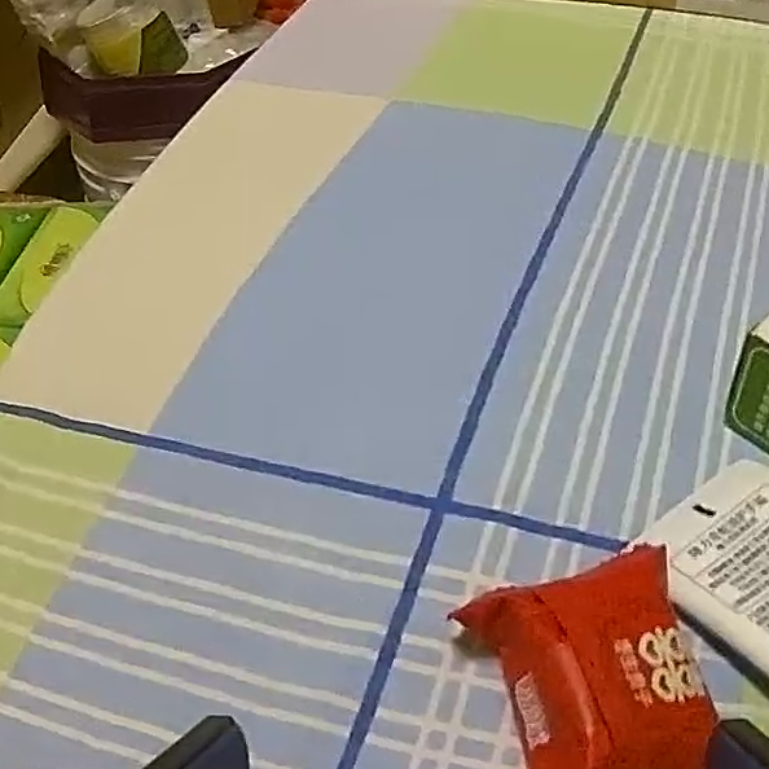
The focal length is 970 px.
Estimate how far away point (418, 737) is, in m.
0.180
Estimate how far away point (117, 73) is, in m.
0.798
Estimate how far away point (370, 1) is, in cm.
38.1
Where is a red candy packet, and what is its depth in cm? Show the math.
Location: (616, 720)
Opposite edges: (522, 745), (706, 695)
Size in pixels = sqrt((706 - 522)^2 + (745 - 695)^2) = 191 px
Real size: about 3.4 cm
Depth = focal length * real size / size in pixels = 970 * 3.4 / 191 = 17.3 cm
